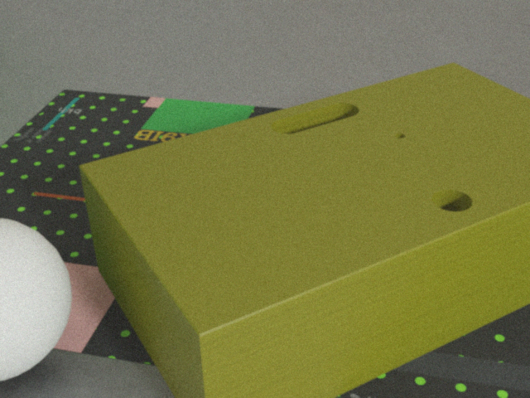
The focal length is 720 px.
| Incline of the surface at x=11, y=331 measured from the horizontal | 77 deg |
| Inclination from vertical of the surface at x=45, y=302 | 14 deg |
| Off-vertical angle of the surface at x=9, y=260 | 54 deg |
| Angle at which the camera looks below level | 33 deg |
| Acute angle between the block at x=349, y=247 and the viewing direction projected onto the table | 61 deg |
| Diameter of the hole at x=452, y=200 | 1.4 centimeters |
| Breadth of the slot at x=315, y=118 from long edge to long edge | 1.4 centimeters |
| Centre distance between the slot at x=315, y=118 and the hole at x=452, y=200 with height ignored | 7.9 centimeters |
